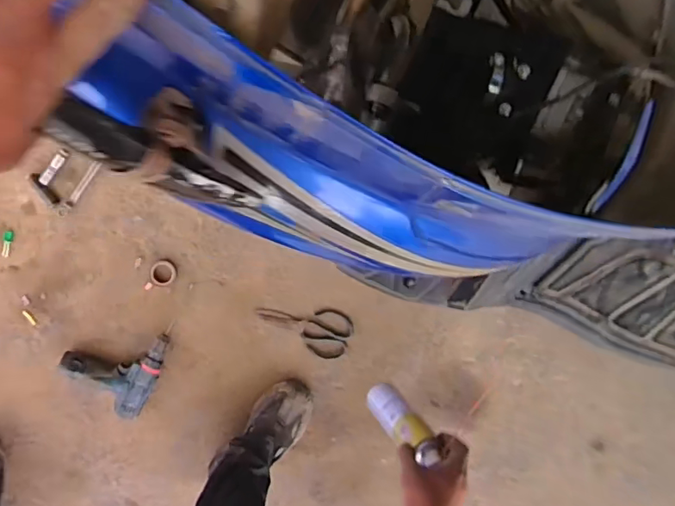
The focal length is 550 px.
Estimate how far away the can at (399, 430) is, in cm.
82.8
